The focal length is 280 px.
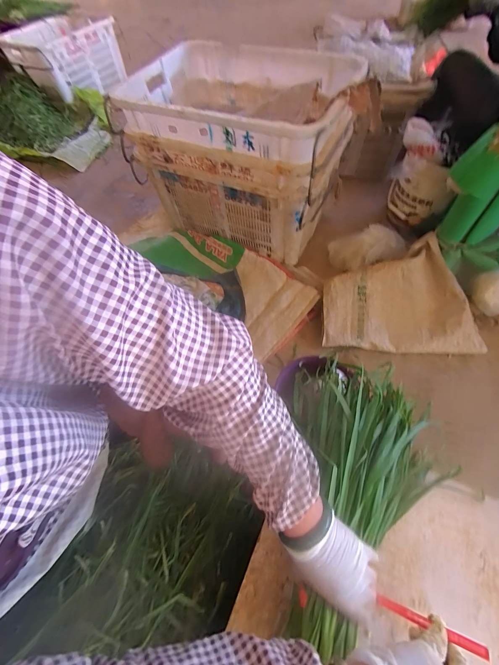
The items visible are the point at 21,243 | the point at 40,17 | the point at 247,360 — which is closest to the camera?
the point at 21,243

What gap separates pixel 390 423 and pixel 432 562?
0.646 ft

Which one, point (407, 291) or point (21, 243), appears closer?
point (21, 243)

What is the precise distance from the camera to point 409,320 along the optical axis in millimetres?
931

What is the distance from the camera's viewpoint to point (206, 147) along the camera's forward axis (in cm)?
79.9

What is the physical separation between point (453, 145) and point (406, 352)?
783mm

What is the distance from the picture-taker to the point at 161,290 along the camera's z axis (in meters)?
0.243

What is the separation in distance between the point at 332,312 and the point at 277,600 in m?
0.741

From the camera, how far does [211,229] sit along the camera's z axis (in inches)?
43.51

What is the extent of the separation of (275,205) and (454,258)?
2.319 ft

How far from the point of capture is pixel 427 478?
459 mm

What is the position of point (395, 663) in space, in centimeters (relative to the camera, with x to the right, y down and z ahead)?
(14.8, 33.6, 28.4)

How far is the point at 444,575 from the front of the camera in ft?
1.329

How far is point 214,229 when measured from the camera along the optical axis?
1.098 meters

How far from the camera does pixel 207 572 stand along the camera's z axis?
48.0 centimetres

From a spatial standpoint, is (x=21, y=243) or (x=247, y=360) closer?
(x=21, y=243)

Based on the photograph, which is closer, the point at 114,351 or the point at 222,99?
the point at 114,351

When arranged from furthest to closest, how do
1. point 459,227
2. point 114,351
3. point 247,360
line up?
point 459,227 → point 247,360 → point 114,351

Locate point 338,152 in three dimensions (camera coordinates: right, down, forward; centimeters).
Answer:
(29.8, -60.0, 93.5)

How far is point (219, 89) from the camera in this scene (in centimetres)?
101.0

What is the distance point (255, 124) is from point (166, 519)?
87.1 centimetres

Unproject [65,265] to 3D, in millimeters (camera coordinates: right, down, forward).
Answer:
(-115, -42, 176)

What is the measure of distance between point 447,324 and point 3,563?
1.122 m
